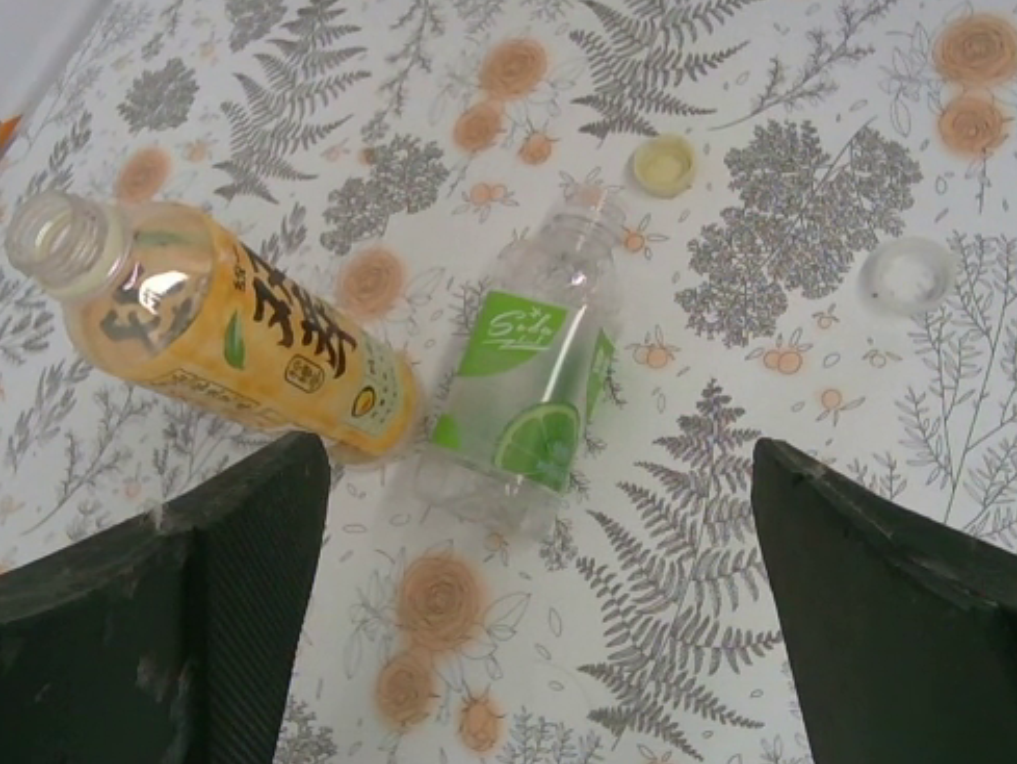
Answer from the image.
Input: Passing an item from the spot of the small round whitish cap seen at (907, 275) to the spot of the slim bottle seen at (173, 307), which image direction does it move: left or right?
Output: left
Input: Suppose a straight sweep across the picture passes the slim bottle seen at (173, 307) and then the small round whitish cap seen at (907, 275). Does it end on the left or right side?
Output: right
